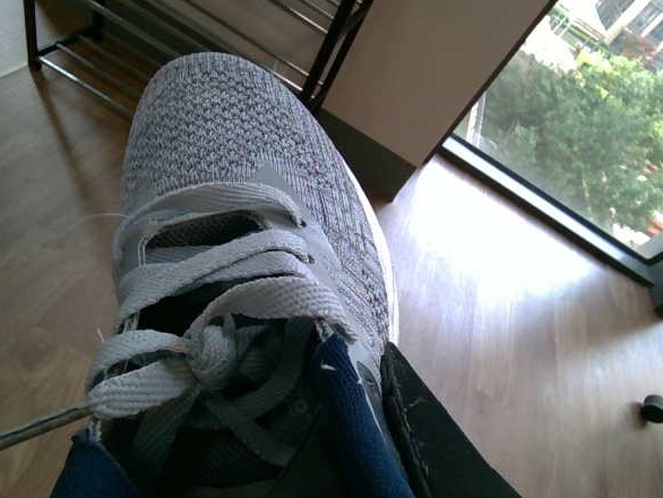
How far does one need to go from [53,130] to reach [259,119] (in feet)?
2.763

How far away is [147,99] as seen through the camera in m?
0.167

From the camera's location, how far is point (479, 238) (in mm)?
1221

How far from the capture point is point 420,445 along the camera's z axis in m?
0.066

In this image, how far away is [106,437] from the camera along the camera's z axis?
77 millimetres

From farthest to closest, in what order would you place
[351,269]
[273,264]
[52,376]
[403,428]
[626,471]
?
[626,471]
[52,376]
[351,269]
[273,264]
[403,428]

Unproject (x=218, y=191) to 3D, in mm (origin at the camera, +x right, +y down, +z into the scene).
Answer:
(-29, -15, 116)

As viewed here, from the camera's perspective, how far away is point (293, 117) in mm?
159

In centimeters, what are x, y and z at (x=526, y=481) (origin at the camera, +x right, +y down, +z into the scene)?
(35.1, 41.9, 79.3)

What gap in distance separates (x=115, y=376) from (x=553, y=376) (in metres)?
1.119

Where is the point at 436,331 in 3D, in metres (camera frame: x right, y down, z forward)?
(0.219, 0.172, 0.935)

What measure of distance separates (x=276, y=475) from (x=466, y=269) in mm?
1078

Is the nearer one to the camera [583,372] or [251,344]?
[251,344]

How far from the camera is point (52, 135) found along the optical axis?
813mm

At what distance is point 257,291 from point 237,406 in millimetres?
27

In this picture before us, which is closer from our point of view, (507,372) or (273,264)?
(273,264)

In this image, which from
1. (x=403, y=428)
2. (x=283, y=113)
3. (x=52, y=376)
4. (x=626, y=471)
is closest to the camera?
(x=403, y=428)

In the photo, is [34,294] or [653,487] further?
[653,487]

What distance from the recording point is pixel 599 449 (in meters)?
0.940

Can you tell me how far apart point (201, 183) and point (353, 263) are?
0.149 feet

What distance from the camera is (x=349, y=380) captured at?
7.2 cm

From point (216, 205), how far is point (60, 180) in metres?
0.789

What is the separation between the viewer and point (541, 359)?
1.031m
